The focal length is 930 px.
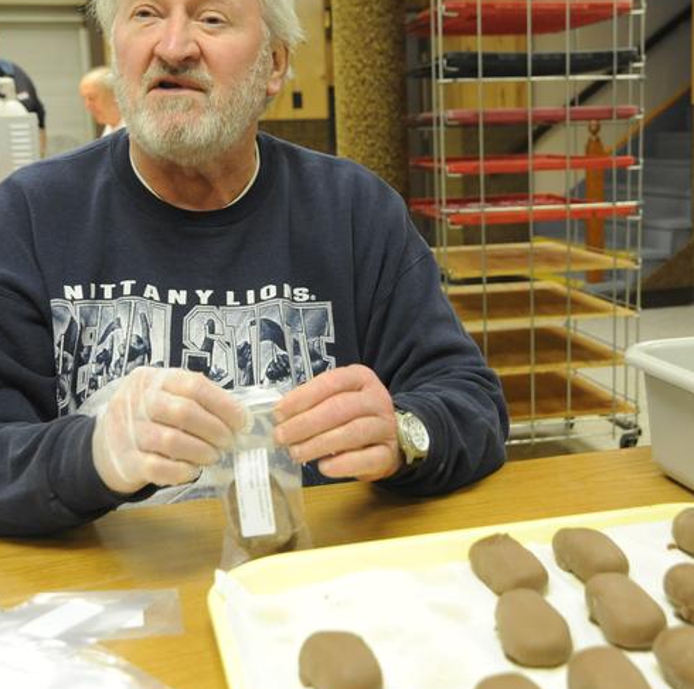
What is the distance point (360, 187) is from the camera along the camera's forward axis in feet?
4.24

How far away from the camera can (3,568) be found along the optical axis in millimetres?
827

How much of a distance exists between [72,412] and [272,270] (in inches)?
12.1

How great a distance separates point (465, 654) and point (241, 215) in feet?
2.31

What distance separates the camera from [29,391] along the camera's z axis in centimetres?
108

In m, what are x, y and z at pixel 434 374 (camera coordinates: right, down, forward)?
(0.11, 0.04, 1.15)

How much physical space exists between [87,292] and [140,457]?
0.40 meters

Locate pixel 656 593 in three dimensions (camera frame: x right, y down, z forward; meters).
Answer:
(0.24, 0.19, 0.74)

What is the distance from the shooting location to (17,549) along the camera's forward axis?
2.85ft

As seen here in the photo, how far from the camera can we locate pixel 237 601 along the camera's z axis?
693mm

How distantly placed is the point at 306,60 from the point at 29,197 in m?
4.84

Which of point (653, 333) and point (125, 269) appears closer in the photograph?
point (125, 269)

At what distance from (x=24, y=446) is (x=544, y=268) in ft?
6.79

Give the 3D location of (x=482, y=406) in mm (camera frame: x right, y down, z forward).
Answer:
(156, 72, 1086)

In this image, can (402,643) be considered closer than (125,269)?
Yes

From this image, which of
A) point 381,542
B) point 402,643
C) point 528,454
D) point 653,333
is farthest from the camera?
point 653,333

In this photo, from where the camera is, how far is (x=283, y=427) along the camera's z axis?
0.81m

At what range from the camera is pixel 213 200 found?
1214mm

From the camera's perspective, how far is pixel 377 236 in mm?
1248

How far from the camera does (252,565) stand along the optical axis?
0.75 meters

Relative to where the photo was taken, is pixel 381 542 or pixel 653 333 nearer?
pixel 381 542

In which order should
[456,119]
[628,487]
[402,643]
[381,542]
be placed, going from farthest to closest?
[456,119], [628,487], [381,542], [402,643]

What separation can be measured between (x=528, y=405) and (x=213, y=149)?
6.48 feet
